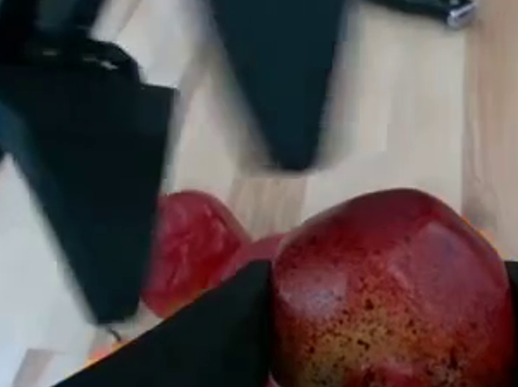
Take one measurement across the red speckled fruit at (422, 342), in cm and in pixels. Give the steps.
Physical size ~ 3.9 cm
Endpoints: (272, 342), (513, 342)
Size in the image = 513 - 272 = 241 px
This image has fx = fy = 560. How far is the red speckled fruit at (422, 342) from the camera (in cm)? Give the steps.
Distance = focal length * physical size / size in the image = 560 * 3.9 / 241 = 9.1 cm
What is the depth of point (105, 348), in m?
0.29
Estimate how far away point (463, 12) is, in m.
0.37
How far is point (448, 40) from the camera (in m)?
0.37
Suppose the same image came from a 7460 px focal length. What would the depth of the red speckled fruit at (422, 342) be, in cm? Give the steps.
Distance = focal length * physical size / size in the image = 7460 * 3.9 / 241 = 120.7 cm
